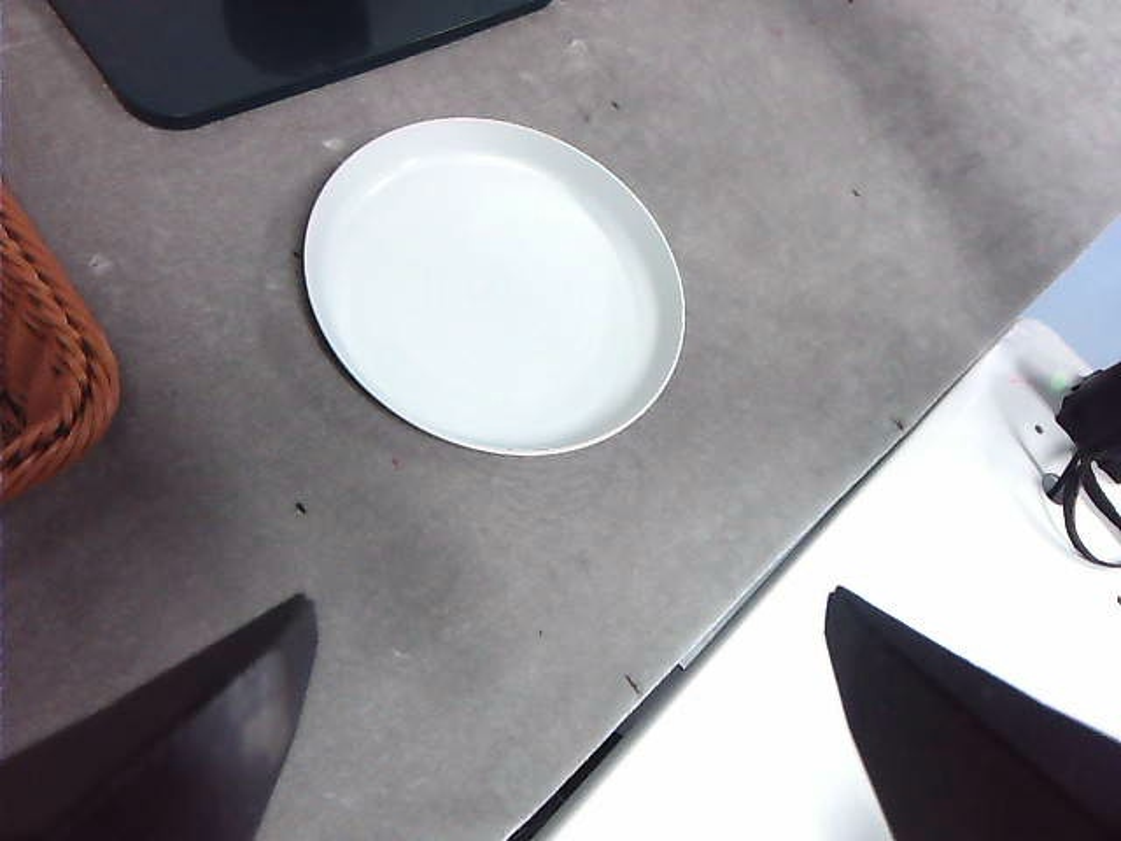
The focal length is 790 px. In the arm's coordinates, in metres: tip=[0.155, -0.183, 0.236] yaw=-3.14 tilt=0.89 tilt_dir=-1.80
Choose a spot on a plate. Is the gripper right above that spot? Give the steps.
Plate: at (494, 282)
Where the gripper would land: (420, 760)
Gap right in the picture ≈ 0.014 m
Gap up in the picture ≈ 0.217 m
Picture right, in the arm's axes = (cos(yaw), sin(yaw)) = (cos(-3.14), sin(-3.14)) = (-1.000, -0.002)
Picture up, in the arm's axes = (-sin(yaw), cos(yaw)) = (0.002, -1.000)
Move = gap right × picture right + gap up × picture up = 0.014 × (-1.000, -0.002) + 0.217 × (0.002, -1.000) = (-0.014, -0.217) m
Goal = tip + move = (0.155, -0.183) + (-0.014, -0.217) = (0.141, -0.400) m
Distance to move = √((-0.014)² + (-0.217)²) = 0.217 m
Lined up (within 0.02 m)? 0.217 ≥ 0.02, so no
